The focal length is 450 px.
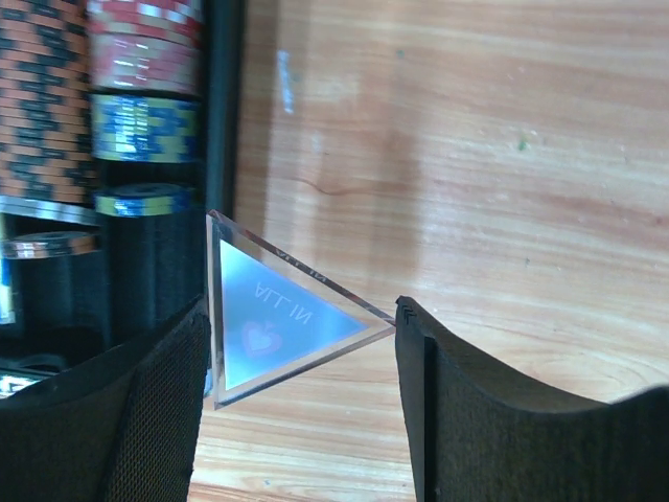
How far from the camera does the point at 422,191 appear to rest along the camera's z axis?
0.680ft

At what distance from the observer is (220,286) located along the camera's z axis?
14.9 cm

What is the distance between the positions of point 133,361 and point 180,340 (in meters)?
0.020

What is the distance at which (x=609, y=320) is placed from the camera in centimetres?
21.8

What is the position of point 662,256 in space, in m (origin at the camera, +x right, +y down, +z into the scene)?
(0.150, 0.003, 0.208)

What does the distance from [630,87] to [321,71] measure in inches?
5.16

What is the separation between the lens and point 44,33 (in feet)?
0.518

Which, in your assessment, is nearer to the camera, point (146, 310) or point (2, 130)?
point (2, 130)

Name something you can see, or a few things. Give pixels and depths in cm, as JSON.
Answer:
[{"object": "triangle", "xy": [273, 319], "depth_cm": 15.3}]

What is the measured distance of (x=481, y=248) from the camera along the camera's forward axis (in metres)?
0.212

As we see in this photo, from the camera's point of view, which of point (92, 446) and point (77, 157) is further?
point (77, 157)

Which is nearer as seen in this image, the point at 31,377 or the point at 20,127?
the point at 20,127

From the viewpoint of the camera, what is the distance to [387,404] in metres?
0.238

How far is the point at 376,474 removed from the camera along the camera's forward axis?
25.0cm

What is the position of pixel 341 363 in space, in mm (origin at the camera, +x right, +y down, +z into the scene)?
(3, 58, 234)

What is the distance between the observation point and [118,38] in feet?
0.503

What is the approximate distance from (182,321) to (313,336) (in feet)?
0.172

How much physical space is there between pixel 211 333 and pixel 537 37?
17.5 cm
